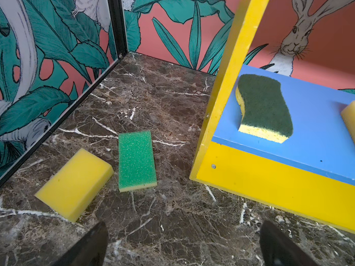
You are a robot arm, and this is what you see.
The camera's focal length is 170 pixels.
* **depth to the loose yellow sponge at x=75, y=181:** 30 cm
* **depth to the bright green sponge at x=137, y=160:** 34 cm
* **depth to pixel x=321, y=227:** 32 cm
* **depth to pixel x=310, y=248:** 30 cm
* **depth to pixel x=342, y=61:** 47 cm
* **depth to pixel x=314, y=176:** 37 cm
